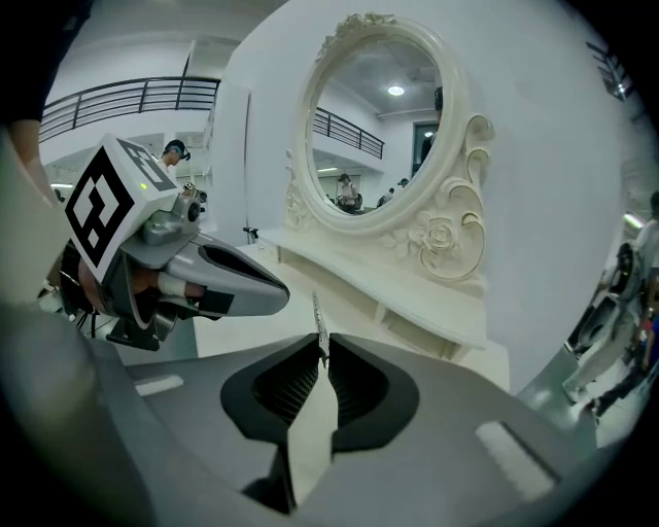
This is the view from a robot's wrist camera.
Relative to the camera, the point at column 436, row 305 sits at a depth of 21.9 centimetres.
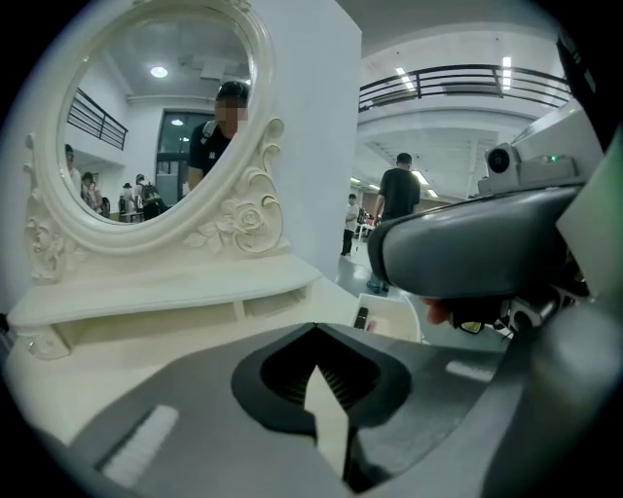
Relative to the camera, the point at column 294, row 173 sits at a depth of 38.7 centimetres.
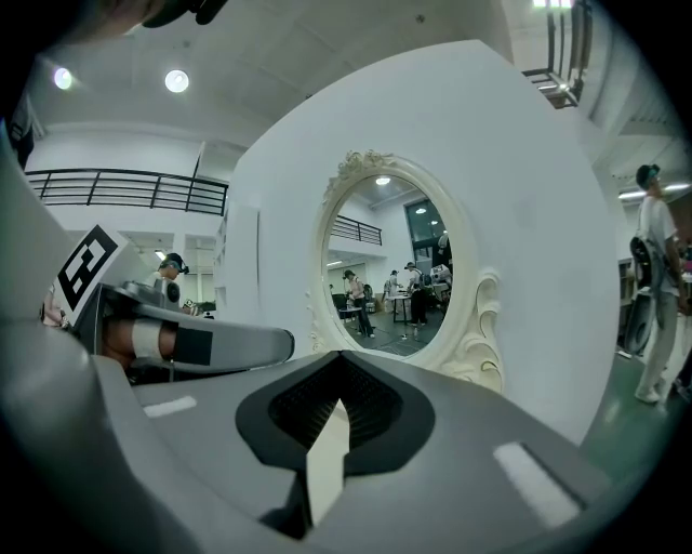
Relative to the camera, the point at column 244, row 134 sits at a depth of 264.2 centimetres.
